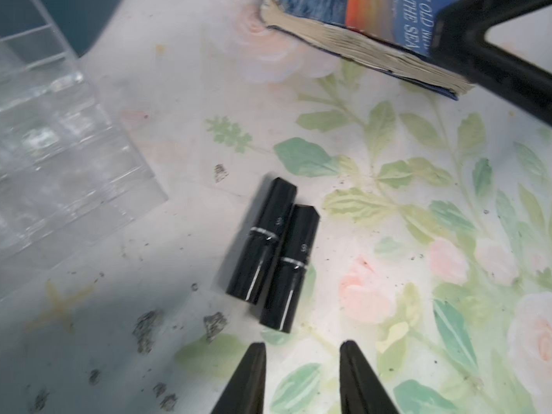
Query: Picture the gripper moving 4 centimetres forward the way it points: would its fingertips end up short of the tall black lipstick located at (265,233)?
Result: Yes
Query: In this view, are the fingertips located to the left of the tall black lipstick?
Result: No
